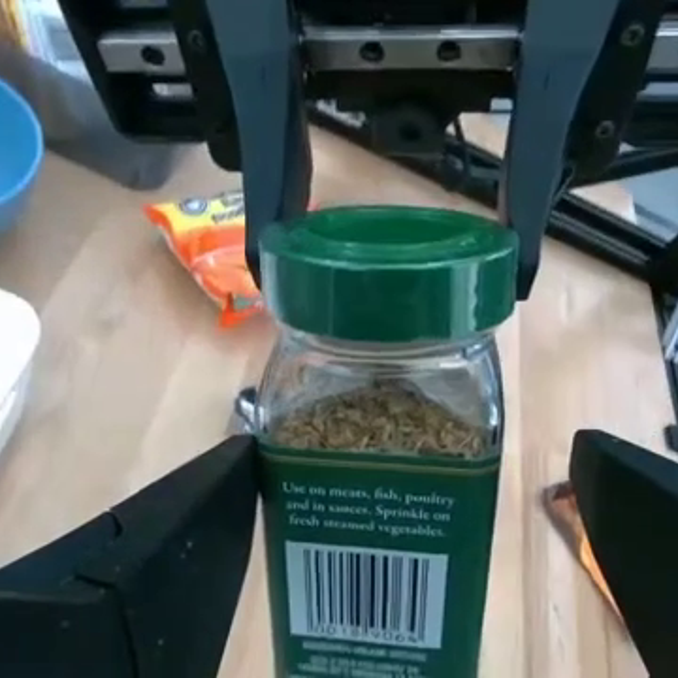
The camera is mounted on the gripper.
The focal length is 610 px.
What's the distance between the gripper's fingertips and the green lid? Answer in a sentence.
=> The distance from the fingertips to the green lid is 3.9 cm.
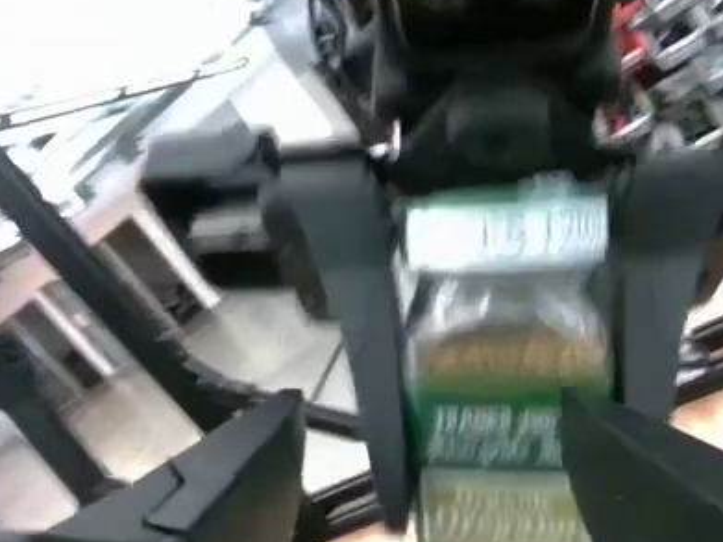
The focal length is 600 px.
What's the distance between the gripper's fingertips and the jar @ (500, 389)? Answer in a sentence.
=> The distance from the fingertips to the jar @ (500, 389) is 1.8 cm.
